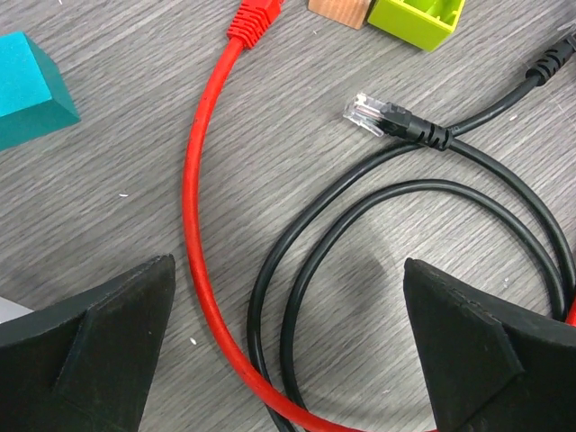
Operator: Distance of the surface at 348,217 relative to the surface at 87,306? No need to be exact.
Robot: Just about 10 centimeters.
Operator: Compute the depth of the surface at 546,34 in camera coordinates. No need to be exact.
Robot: It's 18 centimeters away.
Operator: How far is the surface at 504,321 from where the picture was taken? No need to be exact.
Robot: The camera is 8 centimeters from the surface at 504,321.
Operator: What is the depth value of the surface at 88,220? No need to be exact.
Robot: Depth: 15 centimeters.
